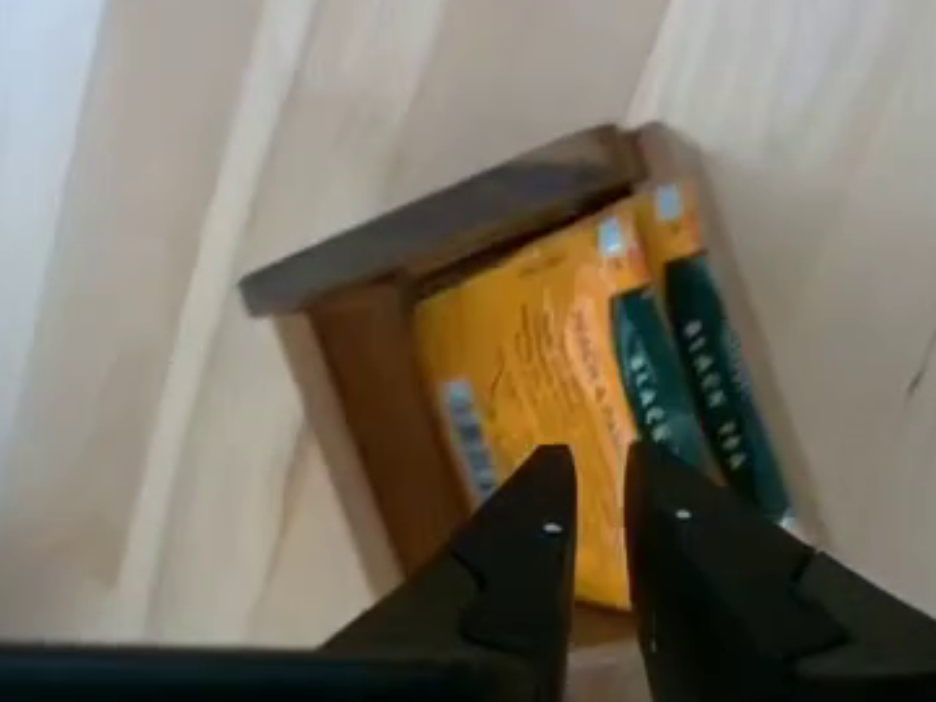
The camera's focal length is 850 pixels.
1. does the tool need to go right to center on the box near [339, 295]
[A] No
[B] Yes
[A] No
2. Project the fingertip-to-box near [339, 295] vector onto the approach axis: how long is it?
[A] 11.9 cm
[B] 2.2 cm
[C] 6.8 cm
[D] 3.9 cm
[D] 3.9 cm
